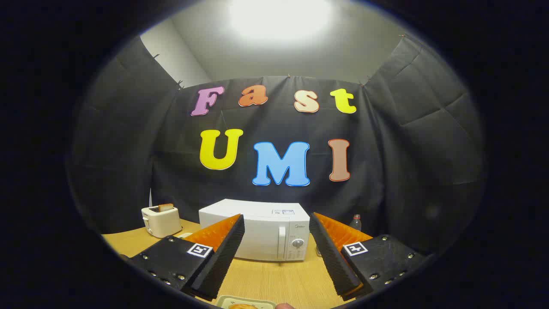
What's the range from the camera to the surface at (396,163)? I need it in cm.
64.0
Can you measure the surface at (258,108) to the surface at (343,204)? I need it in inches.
36.3
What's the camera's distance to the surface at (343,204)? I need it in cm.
75.1
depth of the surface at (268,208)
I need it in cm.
54.6
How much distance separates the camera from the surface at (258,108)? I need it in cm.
93.5
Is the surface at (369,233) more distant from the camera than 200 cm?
No
